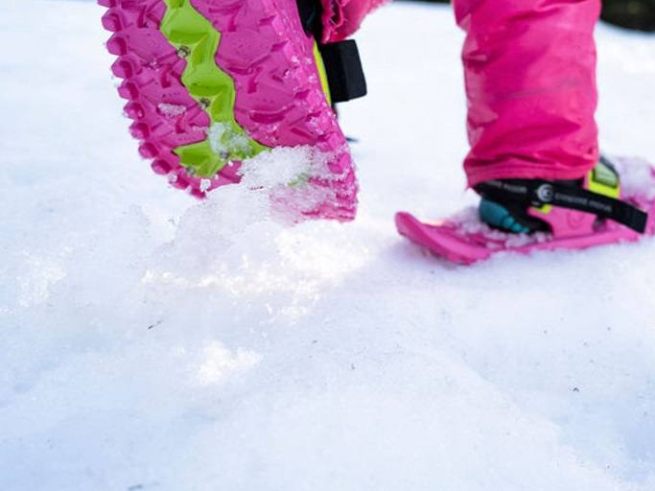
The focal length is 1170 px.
**Camera distance of the lime green traction bar (inches)?**
around 39.6 inches

**Nearer to camera: the black strap buckle seen at (563, 198), or the point at (645, 314)?**
the point at (645, 314)

**What depth does the camera see the point at (590, 321) at (inches)?**
around 42.2 inches

**How far into the scene is the point at (52, 318), counting from the camera (inches)?**
around 37.8 inches

**Give the 3D distance separating the lime green traction bar seen at (198, 68) and the black strap buckle seen at (563, 198). [inches]**
around 18.2 inches

**Estimate the true distance between the point at (590, 321) and the point at (645, 314). [inches]**
around 2.4 inches

